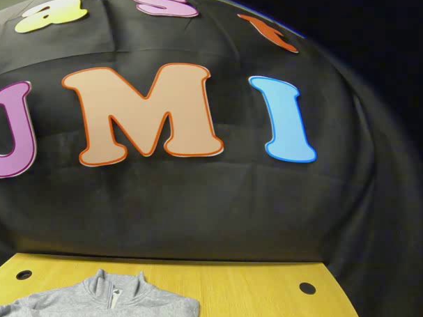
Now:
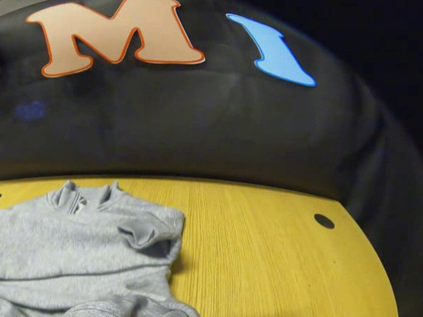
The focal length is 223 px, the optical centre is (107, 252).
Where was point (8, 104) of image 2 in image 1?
[40, 183]
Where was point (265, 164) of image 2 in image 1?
[260, 244]
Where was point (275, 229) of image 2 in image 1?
[266, 304]
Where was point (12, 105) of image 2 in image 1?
[43, 186]
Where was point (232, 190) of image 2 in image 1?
[232, 270]
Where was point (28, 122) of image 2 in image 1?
[58, 205]
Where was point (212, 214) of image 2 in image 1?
[219, 298]
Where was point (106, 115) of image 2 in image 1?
[131, 207]
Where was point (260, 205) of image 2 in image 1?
[255, 282]
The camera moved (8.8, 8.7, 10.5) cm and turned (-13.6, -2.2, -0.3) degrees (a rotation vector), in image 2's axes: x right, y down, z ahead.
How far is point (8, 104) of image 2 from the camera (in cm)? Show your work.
In image 1: (40, 183)
Lens distortion: too large to triangulate
Depth ≈ 41.0 cm
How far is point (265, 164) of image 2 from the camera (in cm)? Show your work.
In image 1: (260, 244)
Lens distortion: too large to triangulate
Depth ≈ 38.5 cm
